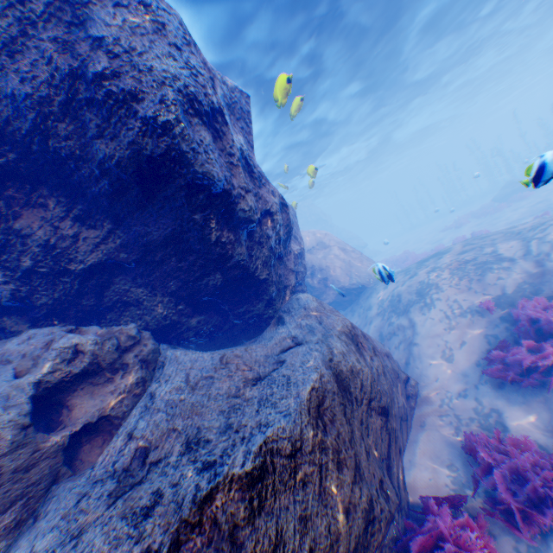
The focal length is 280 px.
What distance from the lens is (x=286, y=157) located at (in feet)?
76.4

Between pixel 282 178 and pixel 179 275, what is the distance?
2518 centimetres

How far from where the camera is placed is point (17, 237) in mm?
3896

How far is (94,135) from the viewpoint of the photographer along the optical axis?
3594 millimetres

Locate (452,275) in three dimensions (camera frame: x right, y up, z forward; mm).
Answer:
(5634, 42, 8859)

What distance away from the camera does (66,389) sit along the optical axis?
12.4 feet

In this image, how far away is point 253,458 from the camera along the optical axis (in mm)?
2303

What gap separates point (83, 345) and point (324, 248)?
14.3 meters

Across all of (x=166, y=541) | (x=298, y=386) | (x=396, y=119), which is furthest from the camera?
(x=396, y=119)

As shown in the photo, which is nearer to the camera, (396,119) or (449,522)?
(449,522)

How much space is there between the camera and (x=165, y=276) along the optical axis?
16.6ft

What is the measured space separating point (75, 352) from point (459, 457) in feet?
21.9

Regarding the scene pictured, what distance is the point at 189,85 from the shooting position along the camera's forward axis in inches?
150

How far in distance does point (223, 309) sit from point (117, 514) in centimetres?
422

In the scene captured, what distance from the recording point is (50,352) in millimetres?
3688

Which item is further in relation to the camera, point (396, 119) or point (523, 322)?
point (396, 119)

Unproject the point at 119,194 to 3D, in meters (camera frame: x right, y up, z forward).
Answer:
(-2.32, 1.21, 4.10)

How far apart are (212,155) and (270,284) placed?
9.40 ft

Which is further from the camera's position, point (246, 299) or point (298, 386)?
point (246, 299)

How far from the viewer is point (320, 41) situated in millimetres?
12336

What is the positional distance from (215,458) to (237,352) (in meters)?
2.20

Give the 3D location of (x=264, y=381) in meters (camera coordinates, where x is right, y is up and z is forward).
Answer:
(-0.16, -1.40, 3.68)

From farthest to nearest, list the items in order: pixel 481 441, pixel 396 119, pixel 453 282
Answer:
pixel 396 119 > pixel 453 282 > pixel 481 441
